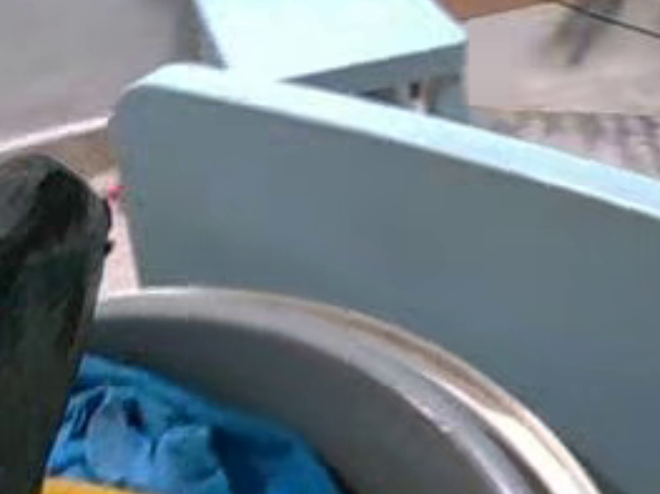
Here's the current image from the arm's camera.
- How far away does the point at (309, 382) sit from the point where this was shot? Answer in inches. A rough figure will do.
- About 16 inches.
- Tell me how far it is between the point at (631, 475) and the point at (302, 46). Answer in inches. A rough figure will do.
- About 32 inches.
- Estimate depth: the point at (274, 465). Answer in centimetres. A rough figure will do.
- About 42 centimetres.
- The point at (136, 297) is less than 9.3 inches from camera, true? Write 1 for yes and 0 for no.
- 0
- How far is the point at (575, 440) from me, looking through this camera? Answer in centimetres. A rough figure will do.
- About 43 centimetres.
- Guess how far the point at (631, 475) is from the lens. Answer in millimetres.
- About 426 millimetres.
